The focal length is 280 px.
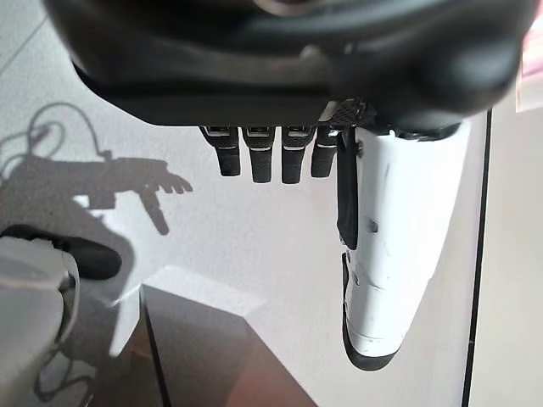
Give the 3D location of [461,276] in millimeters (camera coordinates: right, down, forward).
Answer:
(1131, 484, 1729)

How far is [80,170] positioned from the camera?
1.806ft

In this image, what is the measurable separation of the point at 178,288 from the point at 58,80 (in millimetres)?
492

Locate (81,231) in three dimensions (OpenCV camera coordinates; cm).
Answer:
(-38.4, 6.5, 54.5)

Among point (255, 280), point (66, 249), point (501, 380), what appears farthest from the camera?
point (501, 380)

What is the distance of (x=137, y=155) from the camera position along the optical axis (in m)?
0.615

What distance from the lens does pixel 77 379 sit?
526 millimetres

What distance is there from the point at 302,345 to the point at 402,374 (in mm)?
680

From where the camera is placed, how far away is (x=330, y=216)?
99.0cm

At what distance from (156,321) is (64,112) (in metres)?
0.436

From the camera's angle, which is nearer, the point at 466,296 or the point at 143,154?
the point at 143,154

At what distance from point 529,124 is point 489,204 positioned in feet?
2.130

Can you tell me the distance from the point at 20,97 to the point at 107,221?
26.5cm

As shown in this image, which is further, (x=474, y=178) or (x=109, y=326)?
(x=474, y=178)

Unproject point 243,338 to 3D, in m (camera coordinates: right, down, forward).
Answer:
(-0.072, 0.292, 0.581)

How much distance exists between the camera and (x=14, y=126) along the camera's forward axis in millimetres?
496

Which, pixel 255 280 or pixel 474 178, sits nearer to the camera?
pixel 255 280

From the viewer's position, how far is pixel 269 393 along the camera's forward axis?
39.5 cm

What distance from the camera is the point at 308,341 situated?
0.891 metres

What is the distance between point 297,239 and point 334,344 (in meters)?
0.406

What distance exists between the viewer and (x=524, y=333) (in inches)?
61.88

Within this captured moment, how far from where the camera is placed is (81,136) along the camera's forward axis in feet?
1.821

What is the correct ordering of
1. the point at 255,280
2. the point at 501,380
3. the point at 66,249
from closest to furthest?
the point at 66,249 → the point at 255,280 → the point at 501,380
